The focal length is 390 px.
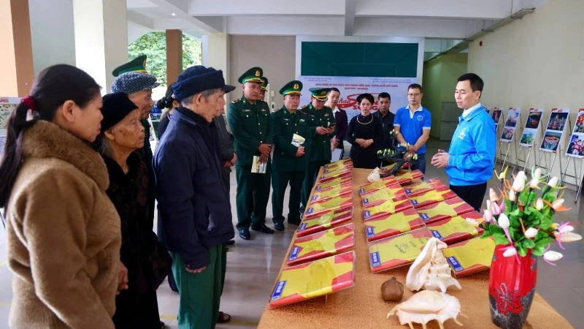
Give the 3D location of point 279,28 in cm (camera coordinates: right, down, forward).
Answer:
(-31, -354, 1005)

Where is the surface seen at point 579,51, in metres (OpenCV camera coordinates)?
(4.44, -1.74, 5.98)

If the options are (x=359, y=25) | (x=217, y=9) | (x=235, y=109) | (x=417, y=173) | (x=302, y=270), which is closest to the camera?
(x=302, y=270)

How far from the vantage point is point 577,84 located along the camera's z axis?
6023 millimetres

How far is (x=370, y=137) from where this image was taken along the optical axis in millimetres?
4348

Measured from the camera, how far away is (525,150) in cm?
762

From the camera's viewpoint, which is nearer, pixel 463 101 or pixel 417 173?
pixel 463 101

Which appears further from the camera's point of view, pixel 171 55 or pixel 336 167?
pixel 171 55

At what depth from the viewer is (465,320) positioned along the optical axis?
1.09 metres

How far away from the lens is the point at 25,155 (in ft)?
3.10

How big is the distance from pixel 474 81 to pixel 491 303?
5.25ft

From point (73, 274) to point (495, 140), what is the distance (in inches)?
85.7

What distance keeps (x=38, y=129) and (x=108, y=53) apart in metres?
4.86

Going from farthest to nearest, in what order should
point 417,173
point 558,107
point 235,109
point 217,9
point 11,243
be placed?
point 217,9 > point 558,107 > point 235,109 > point 417,173 > point 11,243

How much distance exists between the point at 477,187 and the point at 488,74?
8.60 meters

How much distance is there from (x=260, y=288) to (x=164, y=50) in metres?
18.2

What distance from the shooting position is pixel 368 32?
9.85m

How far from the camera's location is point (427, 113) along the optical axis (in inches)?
155

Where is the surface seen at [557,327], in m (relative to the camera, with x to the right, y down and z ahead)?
(0.73, 0.45, 1.07)

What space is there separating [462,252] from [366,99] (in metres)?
3.15

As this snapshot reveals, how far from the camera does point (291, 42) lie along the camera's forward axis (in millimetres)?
10234

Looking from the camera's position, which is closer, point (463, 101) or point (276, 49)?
point (463, 101)

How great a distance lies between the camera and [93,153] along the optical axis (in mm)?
1050
